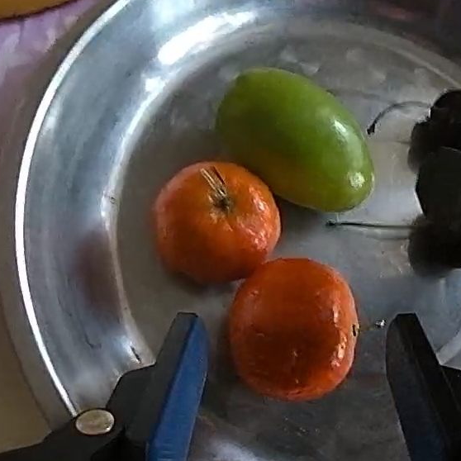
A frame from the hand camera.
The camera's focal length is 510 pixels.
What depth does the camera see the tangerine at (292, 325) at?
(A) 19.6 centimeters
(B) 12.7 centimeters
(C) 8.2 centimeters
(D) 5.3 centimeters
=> (B)
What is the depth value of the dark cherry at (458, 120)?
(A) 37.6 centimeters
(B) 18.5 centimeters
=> (B)
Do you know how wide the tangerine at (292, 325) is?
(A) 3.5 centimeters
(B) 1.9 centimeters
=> (A)
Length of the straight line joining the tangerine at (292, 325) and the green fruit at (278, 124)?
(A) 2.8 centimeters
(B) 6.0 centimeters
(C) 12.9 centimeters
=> (B)
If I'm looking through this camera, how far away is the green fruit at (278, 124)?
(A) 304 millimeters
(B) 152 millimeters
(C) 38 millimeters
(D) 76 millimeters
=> (B)
